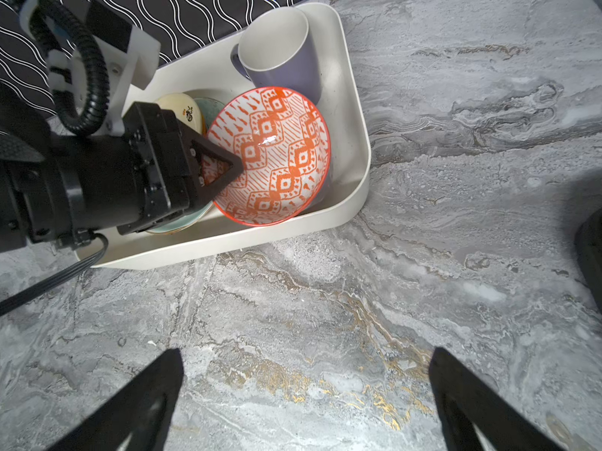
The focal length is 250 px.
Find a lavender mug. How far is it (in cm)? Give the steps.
Location: (284, 38)
Endpoints: (240, 37), (317, 59)
Apparent size = sqrt((317 - 240)^2 + (59 - 37)^2) = 80 px
Actual size: about 9.7 cm
Distance = focal length * actual size / apparent size = 250 * 9.7 / 80 = 30.3 cm
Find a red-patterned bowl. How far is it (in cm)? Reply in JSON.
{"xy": [271, 127], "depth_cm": 28.0}
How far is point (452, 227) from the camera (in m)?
0.257
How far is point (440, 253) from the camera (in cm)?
25.3
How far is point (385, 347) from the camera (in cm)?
24.4
